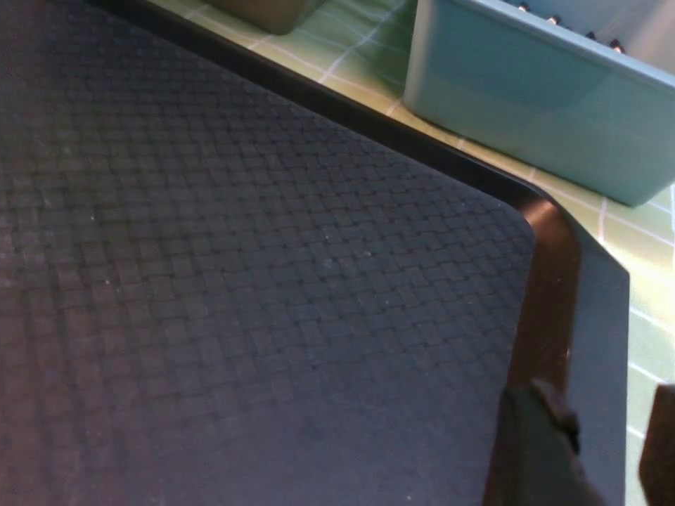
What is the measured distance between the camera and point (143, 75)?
0.350 metres

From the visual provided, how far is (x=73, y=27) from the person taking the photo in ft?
1.190

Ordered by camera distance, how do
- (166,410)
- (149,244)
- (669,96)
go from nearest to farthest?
(166,410) < (149,244) < (669,96)

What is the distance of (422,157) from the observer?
0.365 metres

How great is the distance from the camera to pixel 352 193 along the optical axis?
32.8cm

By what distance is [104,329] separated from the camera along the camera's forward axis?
23.4 centimetres

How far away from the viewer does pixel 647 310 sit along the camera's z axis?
0.335m

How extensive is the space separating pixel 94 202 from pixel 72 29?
139 millimetres

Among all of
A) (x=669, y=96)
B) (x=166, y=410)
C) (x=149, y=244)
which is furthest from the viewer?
(x=669, y=96)

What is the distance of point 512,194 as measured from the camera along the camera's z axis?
357mm

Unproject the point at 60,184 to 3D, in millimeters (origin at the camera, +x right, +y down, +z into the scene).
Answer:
(-118, -29, 279)

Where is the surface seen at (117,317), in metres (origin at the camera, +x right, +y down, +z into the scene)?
(-0.081, 0.024, 0.239)

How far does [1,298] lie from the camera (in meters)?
0.232

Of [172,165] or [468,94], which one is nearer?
[172,165]

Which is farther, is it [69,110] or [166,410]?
[69,110]

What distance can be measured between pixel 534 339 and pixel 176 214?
167 mm

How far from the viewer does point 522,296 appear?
30.8cm

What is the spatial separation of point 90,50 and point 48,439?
229mm

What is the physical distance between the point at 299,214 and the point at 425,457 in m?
0.129

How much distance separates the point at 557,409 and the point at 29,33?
34.8cm

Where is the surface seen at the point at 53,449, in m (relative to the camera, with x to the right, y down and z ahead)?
(-0.087, 0.061, 0.200)

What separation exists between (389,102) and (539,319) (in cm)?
18.2

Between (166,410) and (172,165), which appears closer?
(166,410)
